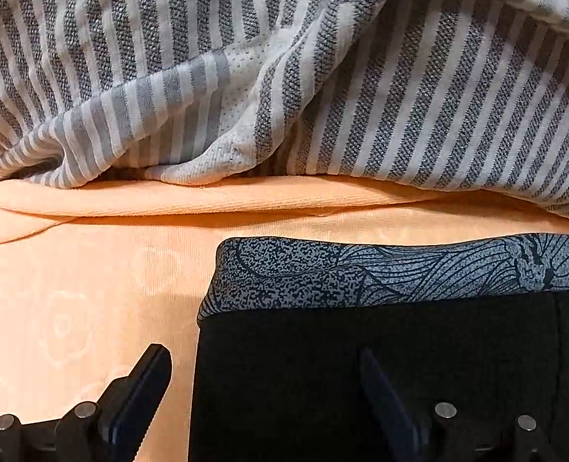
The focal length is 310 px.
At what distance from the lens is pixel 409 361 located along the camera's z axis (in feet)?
0.394

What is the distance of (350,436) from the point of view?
101 mm

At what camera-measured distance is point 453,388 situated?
11.1 centimetres

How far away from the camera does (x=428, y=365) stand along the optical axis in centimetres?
11.8

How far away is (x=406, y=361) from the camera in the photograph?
12.0 cm

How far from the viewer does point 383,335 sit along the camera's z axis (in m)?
0.129

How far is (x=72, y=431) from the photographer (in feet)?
0.171

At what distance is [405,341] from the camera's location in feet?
0.414

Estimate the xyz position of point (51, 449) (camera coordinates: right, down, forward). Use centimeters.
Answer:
(-6.1, 5.6, 4.7)

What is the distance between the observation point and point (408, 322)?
0.433ft
